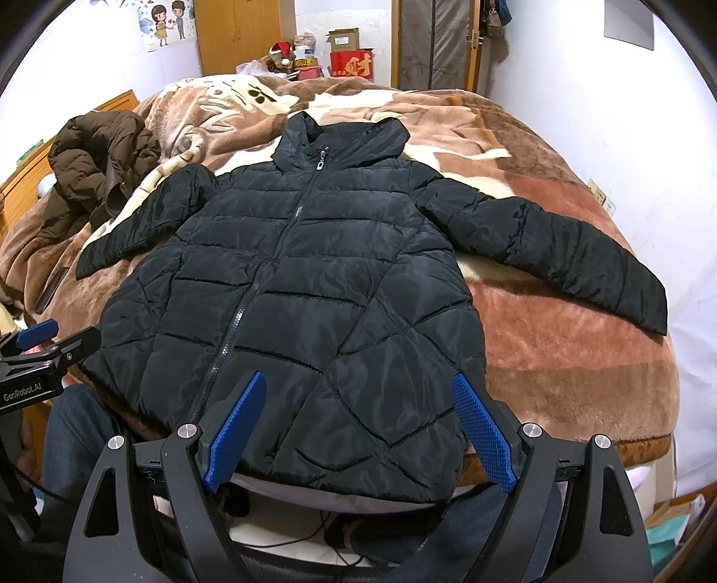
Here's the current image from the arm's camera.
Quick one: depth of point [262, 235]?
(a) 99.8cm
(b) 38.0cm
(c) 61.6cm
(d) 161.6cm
b
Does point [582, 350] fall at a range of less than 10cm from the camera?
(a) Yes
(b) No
b
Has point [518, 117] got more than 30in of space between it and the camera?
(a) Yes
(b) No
a
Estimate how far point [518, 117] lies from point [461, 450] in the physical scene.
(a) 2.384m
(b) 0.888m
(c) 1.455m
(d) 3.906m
a
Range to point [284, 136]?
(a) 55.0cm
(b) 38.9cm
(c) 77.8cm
a
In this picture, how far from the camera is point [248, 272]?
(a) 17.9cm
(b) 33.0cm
b
